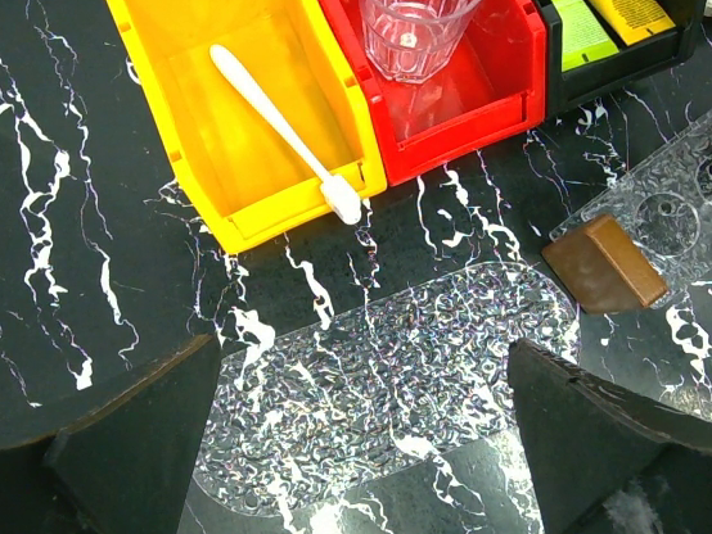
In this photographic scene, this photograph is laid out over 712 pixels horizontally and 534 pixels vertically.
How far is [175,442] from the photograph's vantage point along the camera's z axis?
0.115 m

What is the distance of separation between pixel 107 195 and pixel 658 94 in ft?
1.408

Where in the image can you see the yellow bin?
(185, 48)

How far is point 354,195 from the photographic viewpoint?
31.4 cm

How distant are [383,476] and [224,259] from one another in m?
0.193

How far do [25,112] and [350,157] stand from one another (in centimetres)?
25.0

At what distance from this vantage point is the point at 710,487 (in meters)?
0.060

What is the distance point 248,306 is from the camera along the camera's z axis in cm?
36.5

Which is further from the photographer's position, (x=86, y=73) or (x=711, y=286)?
(x=86, y=73)

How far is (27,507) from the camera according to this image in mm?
66

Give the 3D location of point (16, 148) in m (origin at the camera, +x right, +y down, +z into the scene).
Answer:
(-0.256, -0.089, 0.382)

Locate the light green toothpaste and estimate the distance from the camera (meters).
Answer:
[580,16], 0.349 meters

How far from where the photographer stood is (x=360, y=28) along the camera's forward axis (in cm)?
39.0

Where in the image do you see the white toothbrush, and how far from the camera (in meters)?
(282, 125), 0.346 meters

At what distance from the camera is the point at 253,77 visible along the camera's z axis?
38.8cm

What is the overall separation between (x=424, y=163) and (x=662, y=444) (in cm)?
29.1

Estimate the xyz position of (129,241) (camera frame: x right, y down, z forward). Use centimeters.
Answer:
(-16.7, -1.8, 37.2)

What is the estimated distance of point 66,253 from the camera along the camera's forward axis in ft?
1.216

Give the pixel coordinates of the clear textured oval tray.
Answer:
(391,369)

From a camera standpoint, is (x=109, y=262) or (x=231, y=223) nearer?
(x=231, y=223)

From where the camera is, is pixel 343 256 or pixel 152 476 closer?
pixel 152 476
